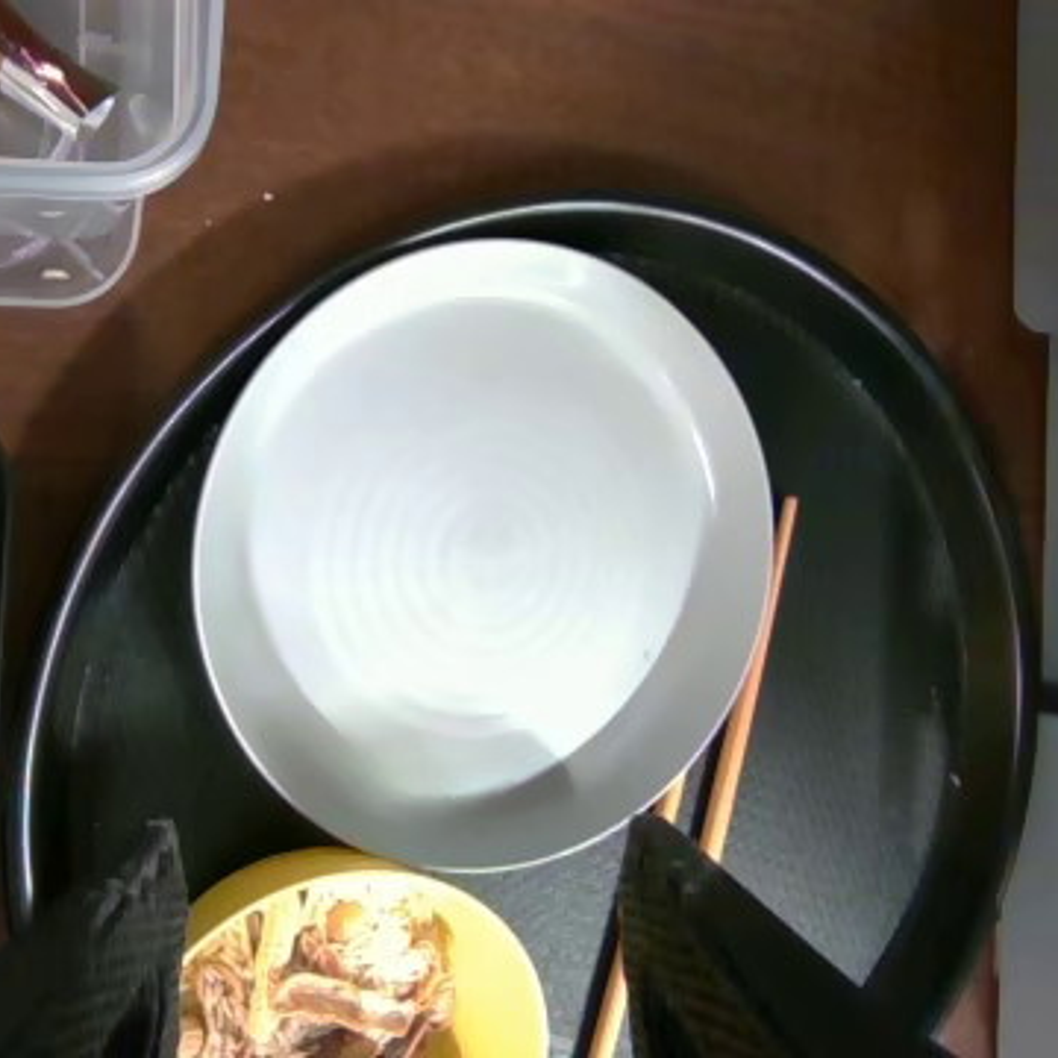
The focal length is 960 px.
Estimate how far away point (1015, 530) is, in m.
0.357
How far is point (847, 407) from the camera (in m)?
0.345
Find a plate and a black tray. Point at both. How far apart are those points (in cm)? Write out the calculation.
Plate: pixel (483, 539), depth ≈ 30.0 cm
Black tray: pixel (894, 730), depth ≈ 36.5 cm
Gap across the image ≈ 17.9 cm
Depth gap = 36.5 - 30.0 = 6.5 cm
Distance = √(gap across the image² + depth gap²) = √(17.9² + 6.5²) = 19.0 cm
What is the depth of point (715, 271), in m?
0.316
